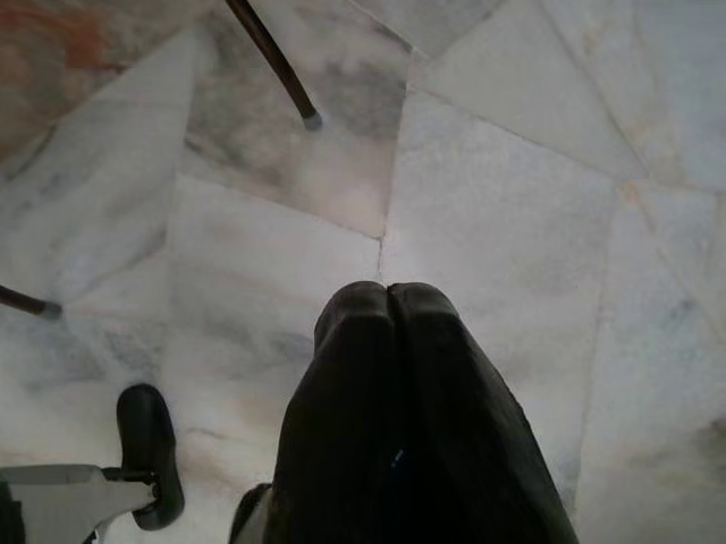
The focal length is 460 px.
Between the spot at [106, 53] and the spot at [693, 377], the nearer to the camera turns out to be the spot at [106, 53].
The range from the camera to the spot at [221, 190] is 65.6 cm.
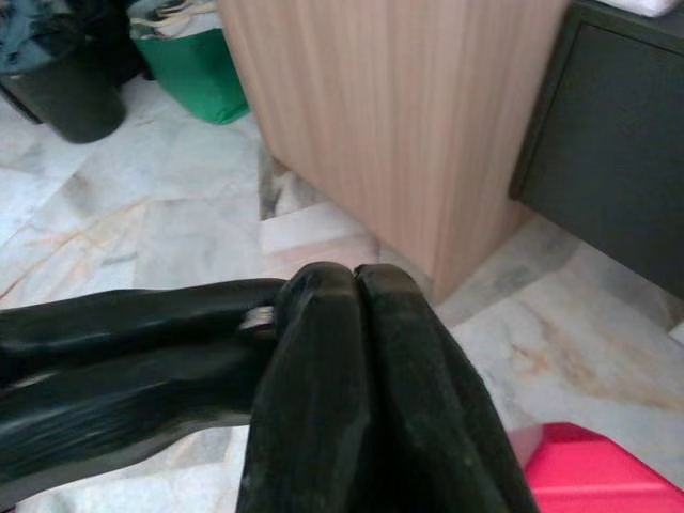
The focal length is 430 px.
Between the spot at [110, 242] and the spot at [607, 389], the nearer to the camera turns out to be the spot at [607, 389].
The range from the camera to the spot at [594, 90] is 52.9 cm.
